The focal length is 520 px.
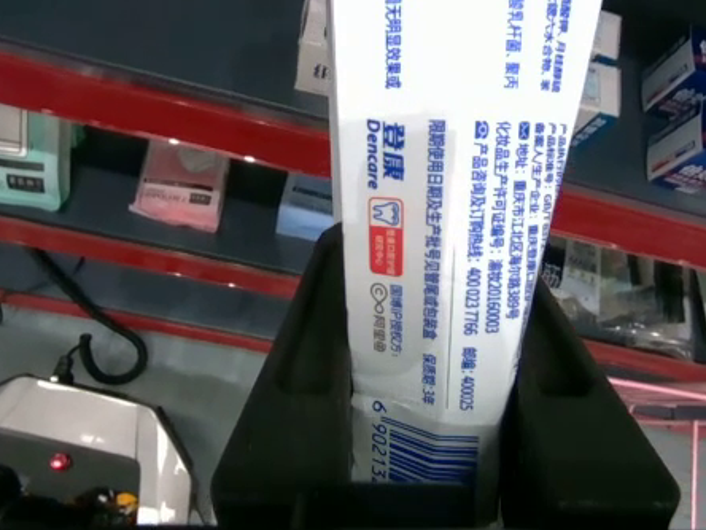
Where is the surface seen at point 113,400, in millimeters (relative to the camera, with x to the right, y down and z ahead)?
(-440, 248, 978)

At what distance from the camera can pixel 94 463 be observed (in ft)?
3.170

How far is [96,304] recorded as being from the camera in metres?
1.075

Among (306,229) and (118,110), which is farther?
(306,229)

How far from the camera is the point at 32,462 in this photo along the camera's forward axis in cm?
95.3

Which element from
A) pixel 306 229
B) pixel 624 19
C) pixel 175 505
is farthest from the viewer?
pixel 175 505

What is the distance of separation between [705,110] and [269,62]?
1.009ft

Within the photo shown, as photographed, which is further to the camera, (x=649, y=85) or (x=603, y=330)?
(x=603, y=330)

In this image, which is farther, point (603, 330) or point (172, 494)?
point (172, 494)

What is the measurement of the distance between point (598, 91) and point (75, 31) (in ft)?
1.151

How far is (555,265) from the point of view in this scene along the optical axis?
2.361 feet

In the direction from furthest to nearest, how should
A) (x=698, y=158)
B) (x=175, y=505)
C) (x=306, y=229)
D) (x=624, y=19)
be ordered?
(x=175, y=505) > (x=306, y=229) > (x=624, y=19) > (x=698, y=158)

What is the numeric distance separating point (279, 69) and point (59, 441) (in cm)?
87.8

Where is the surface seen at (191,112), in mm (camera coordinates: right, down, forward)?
(-110, -103, 356)

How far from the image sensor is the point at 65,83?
1.139 feet

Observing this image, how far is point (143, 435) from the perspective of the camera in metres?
0.971

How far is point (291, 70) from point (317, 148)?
2.30 inches

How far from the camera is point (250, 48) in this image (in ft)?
1.206

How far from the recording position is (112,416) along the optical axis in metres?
0.971

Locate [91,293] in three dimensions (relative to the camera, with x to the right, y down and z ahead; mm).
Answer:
(-534, 58, 1082)

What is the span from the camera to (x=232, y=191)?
771 mm

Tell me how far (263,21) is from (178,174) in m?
0.395

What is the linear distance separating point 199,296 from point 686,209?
0.923 m
